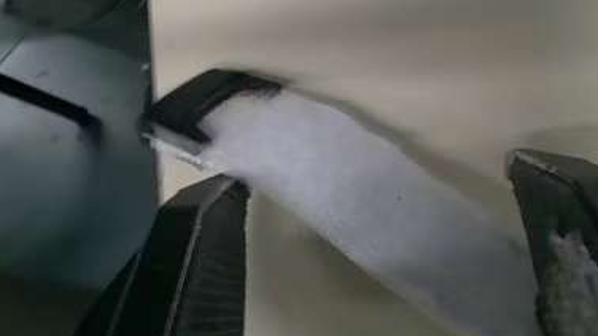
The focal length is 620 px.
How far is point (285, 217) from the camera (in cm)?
11.0
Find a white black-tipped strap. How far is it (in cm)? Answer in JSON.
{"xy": [361, 207], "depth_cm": 10.4}
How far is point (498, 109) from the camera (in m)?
0.112
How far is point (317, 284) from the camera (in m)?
0.103
